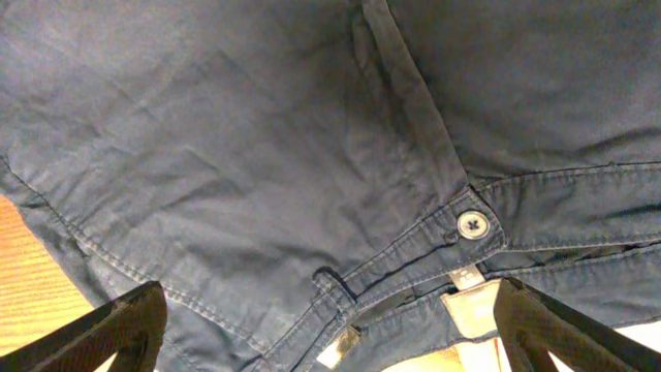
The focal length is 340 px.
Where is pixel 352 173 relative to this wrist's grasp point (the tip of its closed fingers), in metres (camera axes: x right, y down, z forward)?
(0.017, -0.042, 0.125)

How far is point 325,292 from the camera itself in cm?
22.9

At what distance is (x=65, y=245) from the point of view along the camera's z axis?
233 mm

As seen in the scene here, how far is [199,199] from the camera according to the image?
220mm

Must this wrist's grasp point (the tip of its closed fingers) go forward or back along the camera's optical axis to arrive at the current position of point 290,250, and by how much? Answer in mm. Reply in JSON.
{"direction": "forward", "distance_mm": 135}

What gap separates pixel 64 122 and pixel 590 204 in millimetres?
335

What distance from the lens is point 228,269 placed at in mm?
221

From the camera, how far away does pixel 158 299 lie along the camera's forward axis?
0.094m

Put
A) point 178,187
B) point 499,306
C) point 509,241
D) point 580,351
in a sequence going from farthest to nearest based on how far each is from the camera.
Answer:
point 178,187 → point 509,241 → point 499,306 → point 580,351

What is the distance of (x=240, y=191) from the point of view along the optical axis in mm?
218

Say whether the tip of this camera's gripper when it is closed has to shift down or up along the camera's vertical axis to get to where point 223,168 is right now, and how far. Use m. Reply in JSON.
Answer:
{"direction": "up", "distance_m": 0.045}

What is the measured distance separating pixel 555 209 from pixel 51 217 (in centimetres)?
32.8

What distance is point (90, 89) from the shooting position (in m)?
0.222

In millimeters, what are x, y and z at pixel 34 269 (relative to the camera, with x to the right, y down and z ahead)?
(-207, 60, 234)

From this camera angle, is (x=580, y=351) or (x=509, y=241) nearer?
(x=580, y=351)

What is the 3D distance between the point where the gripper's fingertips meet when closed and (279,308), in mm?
151

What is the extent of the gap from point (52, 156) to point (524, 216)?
1.017 ft

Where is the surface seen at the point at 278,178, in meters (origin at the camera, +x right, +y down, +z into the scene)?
(-0.033, -0.004, 0.223)

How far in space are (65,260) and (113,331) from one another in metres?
0.210

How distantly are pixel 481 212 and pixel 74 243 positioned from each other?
27.2 centimetres

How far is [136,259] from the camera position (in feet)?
0.734

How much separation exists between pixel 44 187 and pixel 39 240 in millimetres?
38

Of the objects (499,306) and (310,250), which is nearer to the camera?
(499,306)

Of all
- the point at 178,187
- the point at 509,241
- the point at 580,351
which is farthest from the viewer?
the point at 178,187

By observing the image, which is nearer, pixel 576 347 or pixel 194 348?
pixel 576 347

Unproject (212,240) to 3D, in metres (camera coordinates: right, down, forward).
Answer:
(-0.076, 0.037, 0.220)

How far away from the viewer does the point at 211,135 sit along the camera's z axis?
21.9 centimetres
